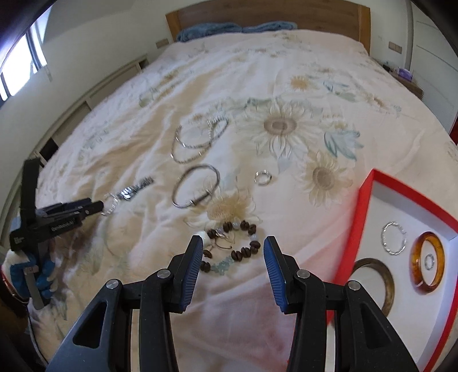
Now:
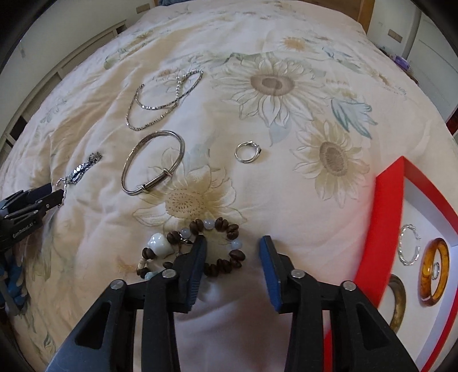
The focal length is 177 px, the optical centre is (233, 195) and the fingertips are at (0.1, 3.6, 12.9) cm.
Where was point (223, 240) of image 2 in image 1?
[246, 236]
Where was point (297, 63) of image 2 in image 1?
[300, 104]
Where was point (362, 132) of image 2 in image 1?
[348, 156]
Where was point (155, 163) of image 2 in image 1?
[198, 187]
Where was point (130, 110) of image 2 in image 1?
[174, 147]
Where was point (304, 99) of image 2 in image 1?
[303, 137]
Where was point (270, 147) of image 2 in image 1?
[278, 174]
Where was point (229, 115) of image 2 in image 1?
[249, 153]
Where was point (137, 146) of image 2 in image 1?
[183, 175]
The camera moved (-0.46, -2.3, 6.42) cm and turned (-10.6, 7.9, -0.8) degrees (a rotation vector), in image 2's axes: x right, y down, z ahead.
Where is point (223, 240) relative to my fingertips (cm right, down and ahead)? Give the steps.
Match in image 1: (246, 236)
Lens distortion: small
Without the rotation = (246, 236) rotated by (10.6, -7.9, 0.8) degrees = (221, 202)
Shift in y = 202 − 240 = -38 px
Pixels from centre = 202 − 195 = 7 px
Depth = (focal length × move down − pixels from centre × move ahead) / shift = (177 × (-2.3) − 7 × 6.42) / (-38) = (-407.1 − 44.94) / (-38) = -452.04 / (-38) = 11.9 cm
Right of the camera = (x − centre x) × depth / focal length = (223 − 233) × 11.9 / 177 = -0.7 cm
Down from the camera = (y − centre y) × depth / focal length = (240 − 195) × 11.9 / 177 = 3.0 cm
From the fingertips = (right, down, depth) − fingertips = (-0.7, 3.0, 11.9) − (0.1, 3.6, 12.9) = (-0.8, -0.6, -1.0) cm
Is that point where the fingertips would close? yes
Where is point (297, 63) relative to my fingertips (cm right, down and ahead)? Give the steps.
Match in image 1: (300, 104)
Lens distortion: too large to triangulate
Depth ≈ 19.1 cm
Right of the camera ≈ 9.4 cm
Down from the camera ≈ -19.2 cm
From the fingertips = (right, down, depth) − fingertips = (9.4, -19.2, 19.1) − (0.1, 3.6, 12.9) = (9.3, -22.8, 6.2) cm
Is that point where the fingertips would close? no
